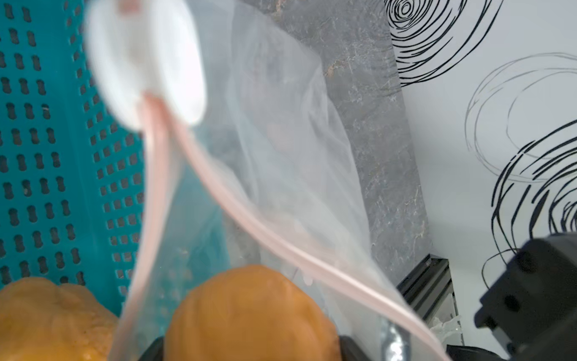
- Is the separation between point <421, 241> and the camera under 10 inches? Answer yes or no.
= no
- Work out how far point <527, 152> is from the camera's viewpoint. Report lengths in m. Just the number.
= 0.572
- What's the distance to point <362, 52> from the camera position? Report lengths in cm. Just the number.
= 52.2
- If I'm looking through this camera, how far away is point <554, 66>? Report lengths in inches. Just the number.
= 21.3
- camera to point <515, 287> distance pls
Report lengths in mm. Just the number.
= 131
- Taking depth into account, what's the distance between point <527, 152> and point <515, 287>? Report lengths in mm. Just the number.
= 556
